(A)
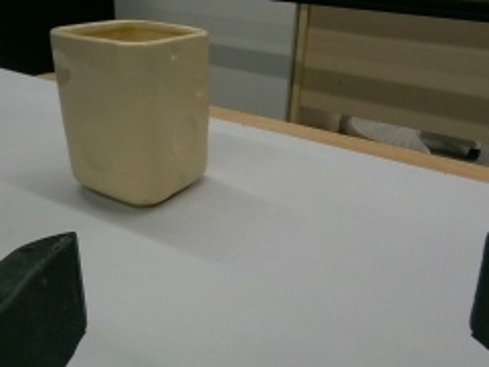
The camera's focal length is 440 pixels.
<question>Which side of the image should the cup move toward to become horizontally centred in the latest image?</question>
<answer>right</answer>
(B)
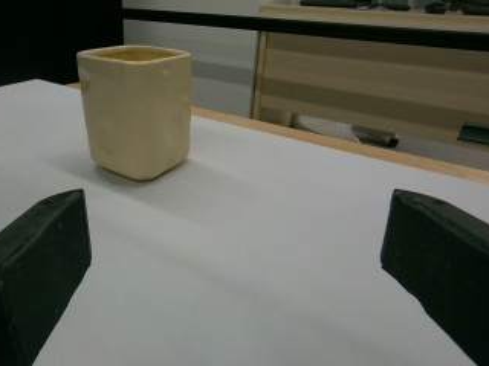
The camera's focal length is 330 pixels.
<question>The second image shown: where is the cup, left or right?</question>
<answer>left</answer>
